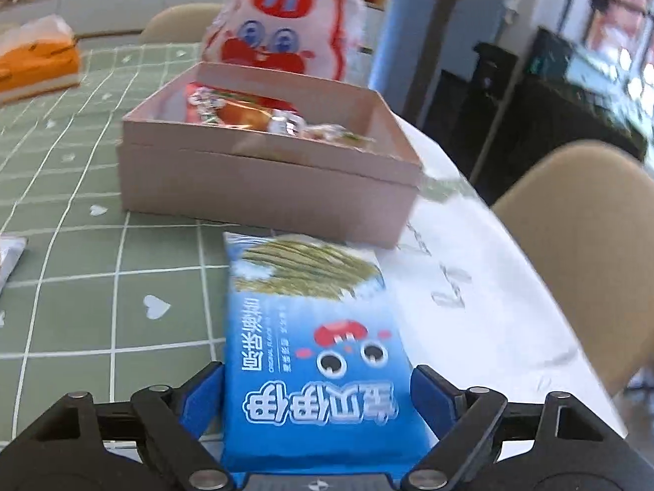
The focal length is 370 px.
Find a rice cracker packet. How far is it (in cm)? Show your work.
Location: (317, 367)
Opposite edges: (226, 354), (406, 357)
Span in the image = √((406 − 226)² + (357 − 354)²) = 180 px
Physical span ≈ 7.1 cm
Distance from the camera = focal length × physical span / span in the image = 370 × 7.1 / 180 = 14.6 cm
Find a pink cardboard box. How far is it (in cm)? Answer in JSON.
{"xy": [284, 183], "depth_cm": 22.5}
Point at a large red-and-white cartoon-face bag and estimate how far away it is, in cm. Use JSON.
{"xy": [292, 14], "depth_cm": 37.4}
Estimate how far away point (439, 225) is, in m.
0.297
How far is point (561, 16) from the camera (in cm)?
149.1
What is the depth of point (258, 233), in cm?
23.8
